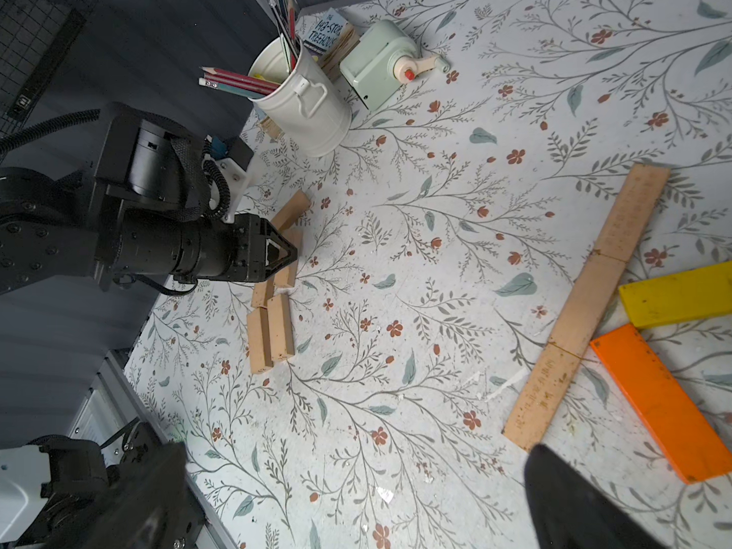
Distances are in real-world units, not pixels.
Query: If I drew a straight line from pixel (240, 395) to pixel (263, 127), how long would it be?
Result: Around 0.38 metres, point to point.
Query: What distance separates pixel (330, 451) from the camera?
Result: The depth is 0.35 metres.
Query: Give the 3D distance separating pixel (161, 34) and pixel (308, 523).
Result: Somewhere around 0.70 metres.
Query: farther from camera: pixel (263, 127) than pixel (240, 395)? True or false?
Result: true
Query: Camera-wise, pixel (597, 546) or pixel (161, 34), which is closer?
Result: Looks like pixel (597, 546).
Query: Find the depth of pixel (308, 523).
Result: The camera is 0.34 metres from pixel (308, 523).
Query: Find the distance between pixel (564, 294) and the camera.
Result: Its depth is about 0.29 metres.
